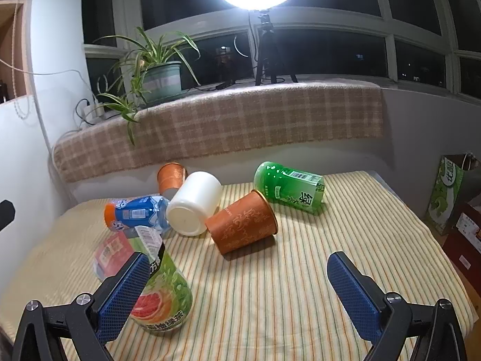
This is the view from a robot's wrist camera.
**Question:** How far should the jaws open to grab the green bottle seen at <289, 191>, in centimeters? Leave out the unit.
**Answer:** 6.4

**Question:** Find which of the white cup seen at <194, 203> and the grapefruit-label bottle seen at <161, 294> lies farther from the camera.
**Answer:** white cup

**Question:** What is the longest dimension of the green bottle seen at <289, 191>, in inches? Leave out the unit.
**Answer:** 4.9

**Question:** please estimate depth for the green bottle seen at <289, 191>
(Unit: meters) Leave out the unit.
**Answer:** 0.347

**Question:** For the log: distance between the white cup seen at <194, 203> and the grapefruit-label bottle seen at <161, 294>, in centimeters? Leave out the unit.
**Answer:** 15.8

